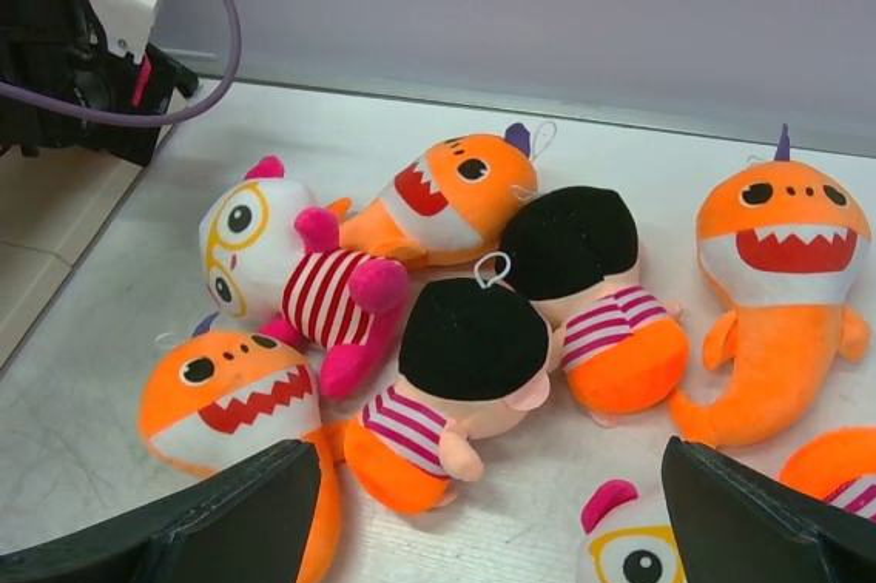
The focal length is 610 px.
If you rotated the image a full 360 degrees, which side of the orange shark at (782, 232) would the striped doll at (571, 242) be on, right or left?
left
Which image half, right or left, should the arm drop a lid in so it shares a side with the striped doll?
right
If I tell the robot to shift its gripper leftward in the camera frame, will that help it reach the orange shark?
no
